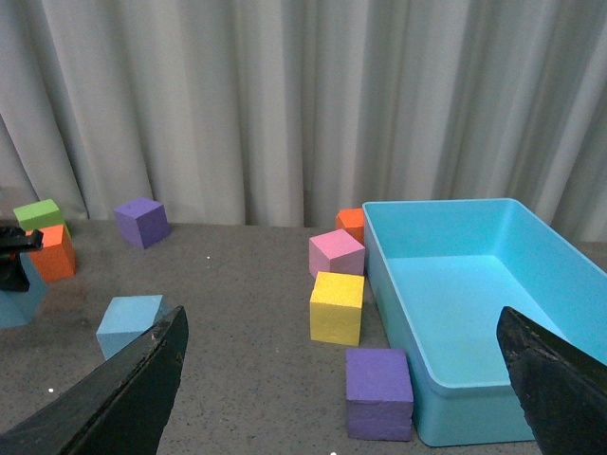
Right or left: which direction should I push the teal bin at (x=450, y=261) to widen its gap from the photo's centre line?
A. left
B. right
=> B.
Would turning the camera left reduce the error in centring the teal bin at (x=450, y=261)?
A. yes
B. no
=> B.
